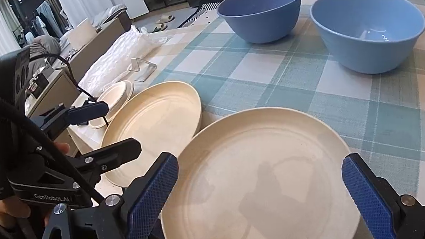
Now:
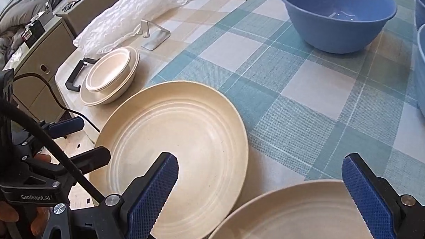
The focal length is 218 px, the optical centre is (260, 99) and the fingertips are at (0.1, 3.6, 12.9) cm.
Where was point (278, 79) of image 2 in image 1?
[227, 69]
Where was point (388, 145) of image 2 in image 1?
[311, 90]
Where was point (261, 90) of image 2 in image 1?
[216, 79]
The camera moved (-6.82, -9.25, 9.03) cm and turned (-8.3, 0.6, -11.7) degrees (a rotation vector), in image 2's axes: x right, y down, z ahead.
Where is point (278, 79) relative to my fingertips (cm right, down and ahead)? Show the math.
Same point in image 1: (227, 69)
Lens distortion: small
With the camera's turn undone = (227, 69) rotated by (8.3, -0.6, 11.7) degrees = (234, 29)
Parallax in y = 29 - 79 = -50 px
Pixels from centre = 29 - 99 = -70 px
Depth = (focal length × move down - pixels from centre × move ahead) / parallax = (218 × (-9.25) - (-70) × 9.03) / (-50) = (-2016.5 - (-632.1)) / (-50) = -1384.4 / (-50) = 27.7 cm
Right of the camera = (x - centre x) × depth / focal length = (278 - 260) × 27.7 / 218 = 2.3 cm
Down from the camera = (y - centre y) × depth / focal length = (79 - 99) × 27.7 / 218 = -2.5 cm
Offset = (right, down, depth) - fingertips = (2.3, -2.5, 27.7) - (0.1, 3.6, 12.9) = (2.2, -6.1, 14.8) cm
Between the fingers? no
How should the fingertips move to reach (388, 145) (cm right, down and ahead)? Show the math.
Same point in image 1: (311, 90)
Lens distortion: too large to triangulate
Estimated depth ≈ 20.8 cm
Right of the camera ≈ 14.2 cm
Down from the camera ≈ 5.2 cm
Offset = (right, down, depth) - fingertips = (14.2, 5.2, 20.8) - (0.1, 3.6, 12.9) = (14.1, 1.6, 7.9) cm
Between the fingers? no
